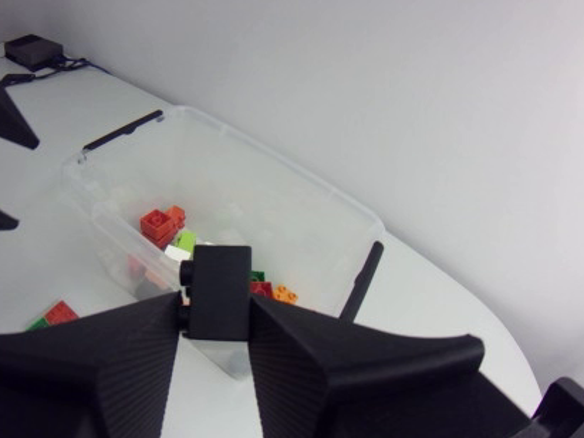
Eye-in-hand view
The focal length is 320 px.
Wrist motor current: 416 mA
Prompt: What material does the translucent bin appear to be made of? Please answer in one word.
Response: Plastic

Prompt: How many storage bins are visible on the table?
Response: There is one storage bin on the table.

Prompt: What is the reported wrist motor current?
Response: 416 mA

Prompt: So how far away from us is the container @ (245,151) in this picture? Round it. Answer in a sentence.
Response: The camera is 0.35 m from the container @ (245,151).

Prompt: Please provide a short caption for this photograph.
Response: Robot gripper holding a block near a bin

